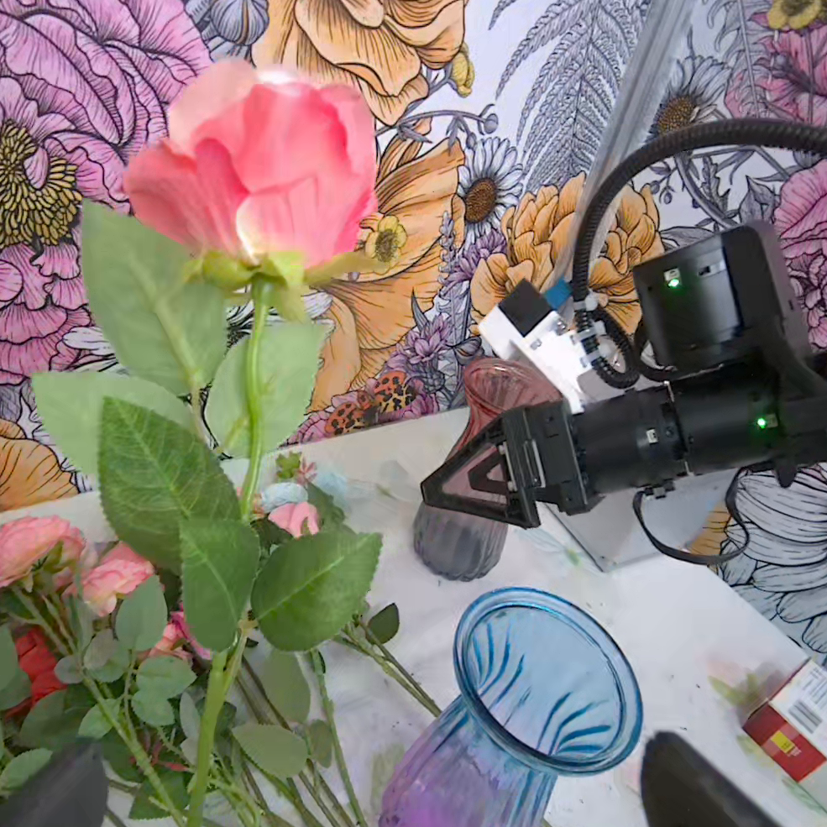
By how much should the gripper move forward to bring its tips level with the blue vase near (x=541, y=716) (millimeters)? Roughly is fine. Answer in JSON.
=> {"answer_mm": 176}
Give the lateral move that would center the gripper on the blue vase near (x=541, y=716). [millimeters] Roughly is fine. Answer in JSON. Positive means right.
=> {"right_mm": 97}
